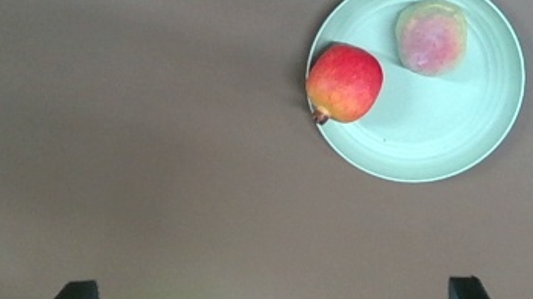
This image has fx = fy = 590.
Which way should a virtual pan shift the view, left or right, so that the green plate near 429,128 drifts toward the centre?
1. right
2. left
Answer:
1. right
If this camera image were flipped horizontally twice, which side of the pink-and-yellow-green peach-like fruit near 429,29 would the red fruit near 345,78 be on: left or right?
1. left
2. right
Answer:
1. left
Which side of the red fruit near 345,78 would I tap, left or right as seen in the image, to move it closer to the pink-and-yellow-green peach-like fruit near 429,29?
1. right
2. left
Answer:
2. left
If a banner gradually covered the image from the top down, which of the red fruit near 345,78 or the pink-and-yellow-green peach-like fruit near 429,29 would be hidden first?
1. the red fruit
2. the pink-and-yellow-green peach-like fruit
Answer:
2. the pink-and-yellow-green peach-like fruit
